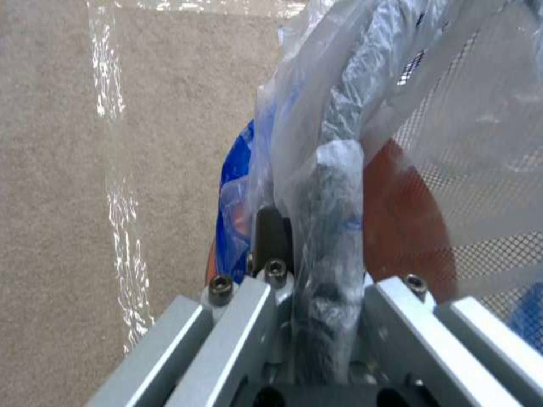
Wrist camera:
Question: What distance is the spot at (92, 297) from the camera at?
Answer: 37.3 cm

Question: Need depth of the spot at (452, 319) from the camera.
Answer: 7.8 cm

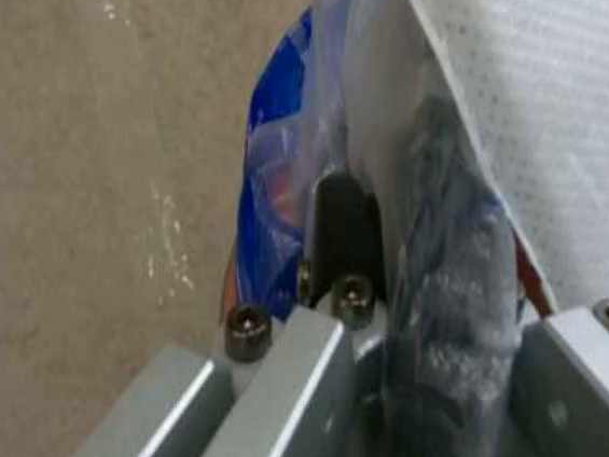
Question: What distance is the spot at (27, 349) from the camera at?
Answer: 37.6 cm

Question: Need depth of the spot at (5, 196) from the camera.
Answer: 38.9 cm

